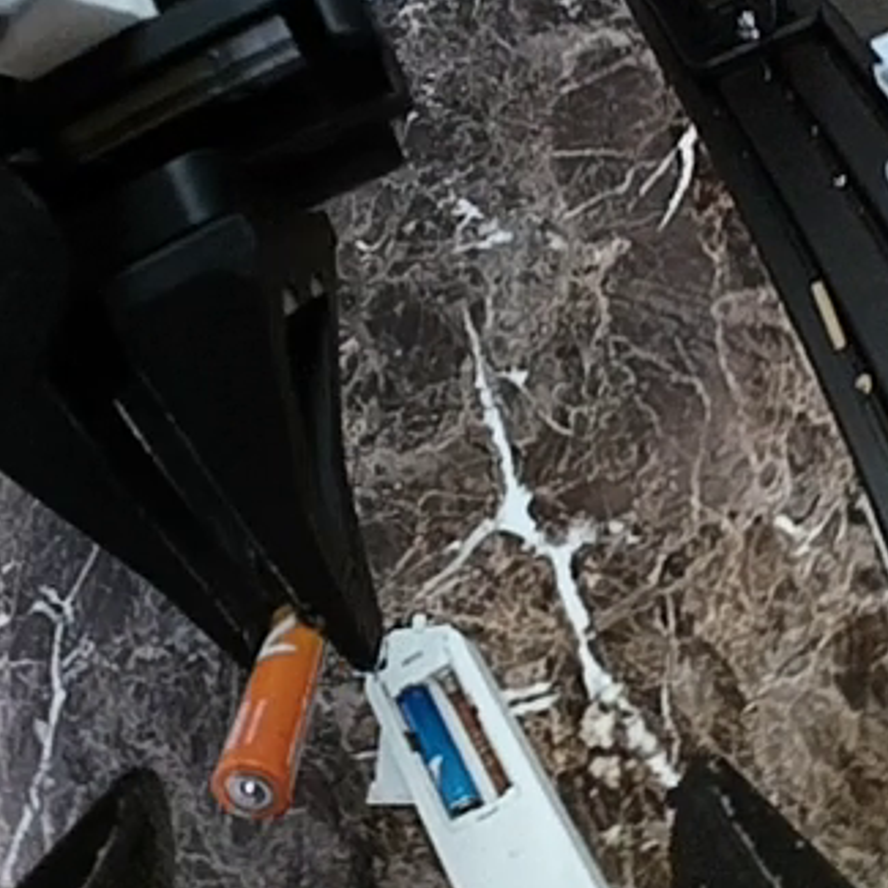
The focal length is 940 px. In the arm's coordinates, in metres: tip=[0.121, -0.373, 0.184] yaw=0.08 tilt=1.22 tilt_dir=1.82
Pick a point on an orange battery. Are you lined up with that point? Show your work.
Orange battery: at (266, 747)
Going straight down, the gripper lands at: (426, 811)
Gap right in the picture: about -0.025 m
Gap up in the picture: about 0.012 m
Picture right, in the arm's axes = (cos(yaw), sin(yaw)) = (cos(0.08), sin(0.08)) = (0.997, 0.080)
Picture up, in the arm's axes = (-sin(yaw), cos(yaw)) = (-0.080, 0.997)
Move = gap right * picture right + gap up * picture up = -0.025 * (0.997, 0.080) + 0.012 * (-0.080, 0.997) = (-0.026, 0.010) m
Target = tip + move = (0.121, -0.373) + (-0.026, 0.010) = (0.095, -0.363) m
Distance to move = sqrt((-0.026)^2 + 0.010^2) = 0.028 m
Lined up (within 0.02 m)? 0.028 >= 0.02, so no
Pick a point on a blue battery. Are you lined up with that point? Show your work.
Blue battery: at (460, 796)
Going straight down, the gripper lands at: (426, 811)
Gap right in the picture: about -0.062 m (measured parallel to the ground, though from here the point appears right of the landing spot)
Gap up in the picture: about 0.044 m
Picture right, in the arm's axes = (cos(yaw), sin(yaw)) = (cos(0.08), sin(0.08)) = (0.997, 0.080)
Picture up, in the arm's axes = (-sin(yaw), cos(yaw)) = (-0.080, 0.997)
Move = gap right * picture right + gap up * picture up = -0.062 * (0.997, 0.080) + 0.044 * (-0.080, 0.997) = (-0.065, 0.039) m
Target = tip + move = (0.121, -0.373) + (-0.065, 0.039) = (0.056, -0.334) m
Distance to move = sqrt((-0.065)^2 + 0.039^2) = 0.076 m
Lined up (within 0.02 m)? 0.076 >= 0.02, so no
